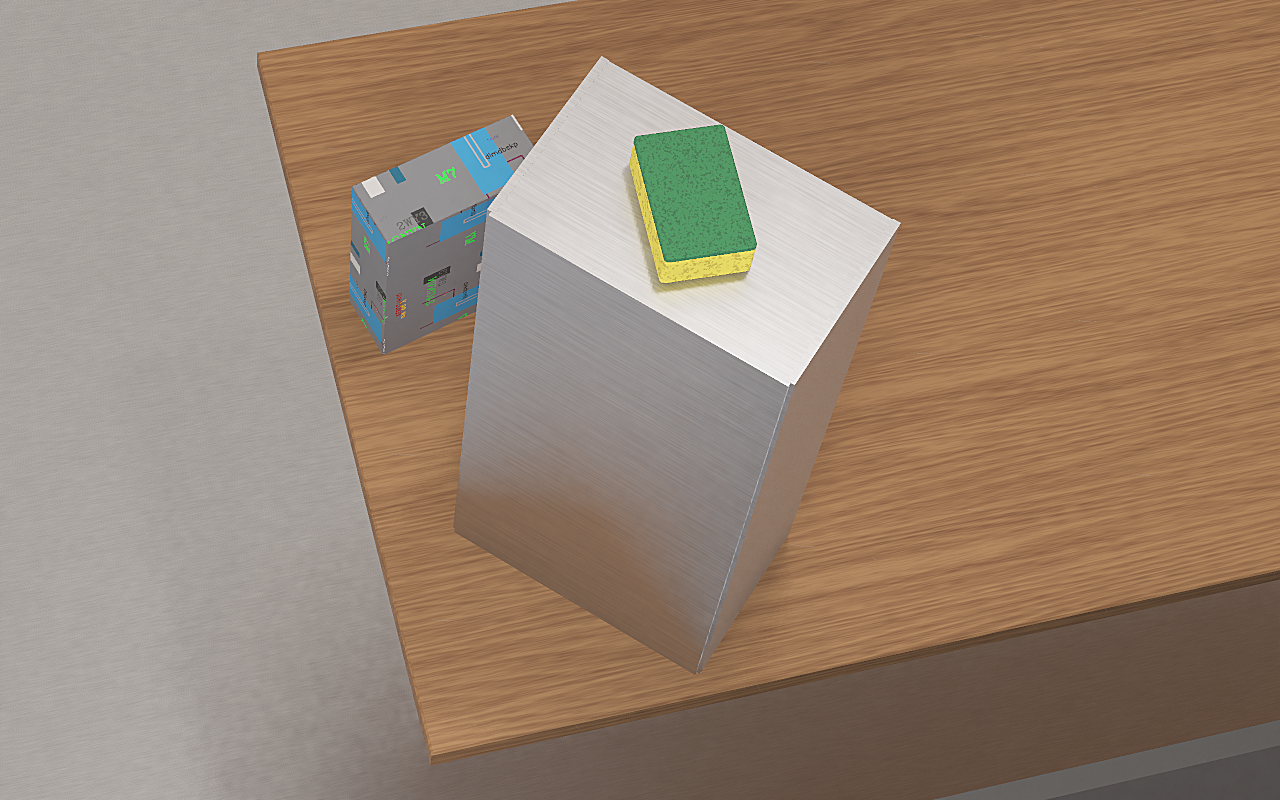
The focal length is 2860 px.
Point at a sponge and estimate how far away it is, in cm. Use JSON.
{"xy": [692, 203], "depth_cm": 209.3}
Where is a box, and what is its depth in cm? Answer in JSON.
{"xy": [428, 233], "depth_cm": 253.2}
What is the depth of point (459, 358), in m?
2.699
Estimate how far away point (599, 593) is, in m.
2.549
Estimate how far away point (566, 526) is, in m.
2.474
